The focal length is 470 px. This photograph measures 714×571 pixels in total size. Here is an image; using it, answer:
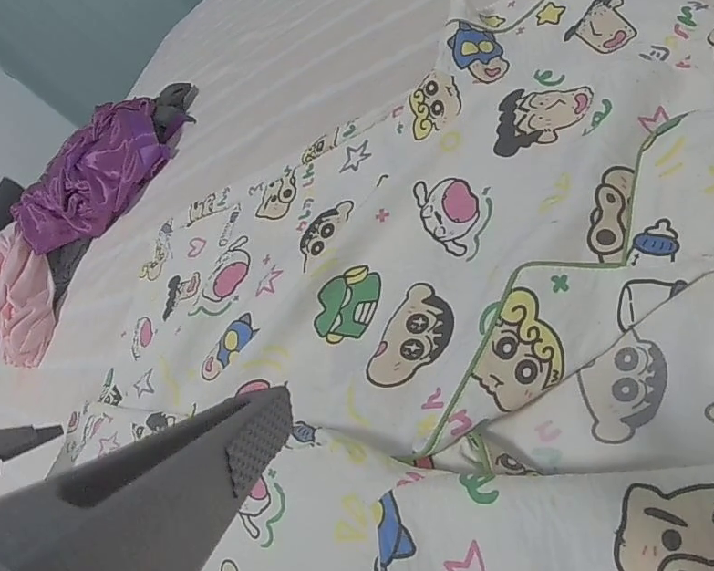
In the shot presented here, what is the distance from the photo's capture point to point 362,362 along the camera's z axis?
0.253 meters

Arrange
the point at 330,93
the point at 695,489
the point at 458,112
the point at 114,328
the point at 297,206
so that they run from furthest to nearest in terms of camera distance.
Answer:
the point at 114,328 → the point at 330,93 → the point at 297,206 → the point at 458,112 → the point at 695,489

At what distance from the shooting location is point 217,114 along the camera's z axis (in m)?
0.624

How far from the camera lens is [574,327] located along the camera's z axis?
175mm

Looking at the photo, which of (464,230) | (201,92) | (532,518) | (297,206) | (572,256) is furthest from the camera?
(201,92)

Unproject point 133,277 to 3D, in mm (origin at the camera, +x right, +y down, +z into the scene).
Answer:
(-258, 0, 553)

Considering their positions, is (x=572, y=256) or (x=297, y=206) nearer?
(x=572, y=256)

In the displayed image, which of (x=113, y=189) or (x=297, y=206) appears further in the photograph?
(x=113, y=189)

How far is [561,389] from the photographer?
177 mm

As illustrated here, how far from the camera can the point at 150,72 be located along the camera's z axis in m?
1.280

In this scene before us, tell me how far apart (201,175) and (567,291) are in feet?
1.527

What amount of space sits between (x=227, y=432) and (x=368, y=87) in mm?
349

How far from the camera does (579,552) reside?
12.6 cm

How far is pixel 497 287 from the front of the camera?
0.195m

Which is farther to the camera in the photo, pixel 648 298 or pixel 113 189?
pixel 113 189

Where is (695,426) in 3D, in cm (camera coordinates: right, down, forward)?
(10.9, 5.5, 13.5)

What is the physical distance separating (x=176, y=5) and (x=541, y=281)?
2003mm

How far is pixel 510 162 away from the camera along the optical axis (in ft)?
0.763

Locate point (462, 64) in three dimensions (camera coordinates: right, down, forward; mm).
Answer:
(63, -138, 271)

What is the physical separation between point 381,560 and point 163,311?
1.105 ft

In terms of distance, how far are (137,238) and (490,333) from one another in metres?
0.535

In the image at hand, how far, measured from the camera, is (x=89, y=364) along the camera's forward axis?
53.8 cm

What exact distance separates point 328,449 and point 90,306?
52.1cm
